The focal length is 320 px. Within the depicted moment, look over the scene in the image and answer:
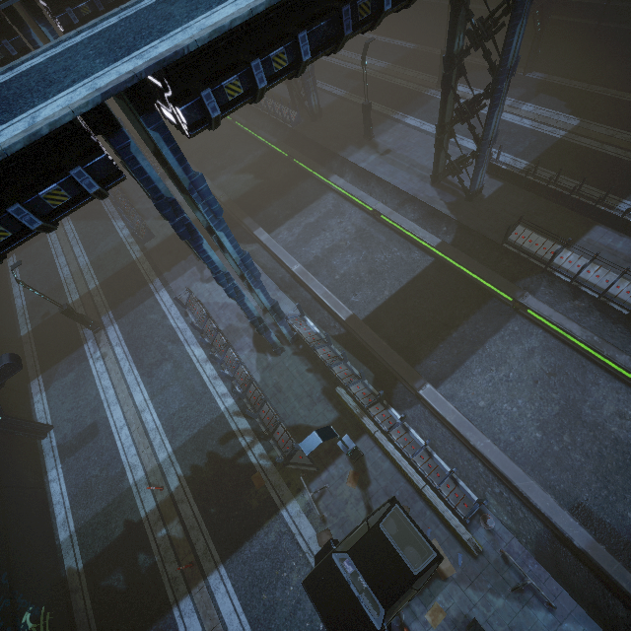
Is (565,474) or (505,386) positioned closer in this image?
(565,474)

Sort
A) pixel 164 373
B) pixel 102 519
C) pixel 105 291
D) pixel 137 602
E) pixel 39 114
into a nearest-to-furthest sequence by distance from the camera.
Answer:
1. pixel 39 114
2. pixel 137 602
3. pixel 102 519
4. pixel 164 373
5. pixel 105 291

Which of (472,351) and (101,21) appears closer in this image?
(101,21)

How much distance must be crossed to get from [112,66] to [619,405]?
63.5ft

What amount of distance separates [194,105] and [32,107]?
9.57 feet

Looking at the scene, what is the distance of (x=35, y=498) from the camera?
14258 mm

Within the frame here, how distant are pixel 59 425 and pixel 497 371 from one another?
22124 millimetres

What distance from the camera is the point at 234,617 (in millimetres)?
11117

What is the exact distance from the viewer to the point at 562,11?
19.8 meters

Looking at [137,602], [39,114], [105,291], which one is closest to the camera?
[39,114]

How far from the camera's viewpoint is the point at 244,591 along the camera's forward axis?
11.4m

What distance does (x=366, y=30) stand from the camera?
29.2ft

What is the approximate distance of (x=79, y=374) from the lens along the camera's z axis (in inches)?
711

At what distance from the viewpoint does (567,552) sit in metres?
10.9

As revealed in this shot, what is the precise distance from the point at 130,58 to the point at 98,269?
20.3 metres

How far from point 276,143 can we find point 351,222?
36.7ft

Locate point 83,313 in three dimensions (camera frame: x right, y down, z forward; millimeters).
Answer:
(-15121, -161, 20547)

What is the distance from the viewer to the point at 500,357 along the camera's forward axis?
47.9ft

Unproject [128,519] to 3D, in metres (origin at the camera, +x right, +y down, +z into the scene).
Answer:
(-8.02, 8.74, 13.54)

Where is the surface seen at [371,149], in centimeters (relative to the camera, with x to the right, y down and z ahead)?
(398, -1186, 2253)

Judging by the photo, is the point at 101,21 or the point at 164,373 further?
the point at 164,373

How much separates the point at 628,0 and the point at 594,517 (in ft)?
86.9

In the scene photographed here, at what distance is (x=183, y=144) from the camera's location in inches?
1219
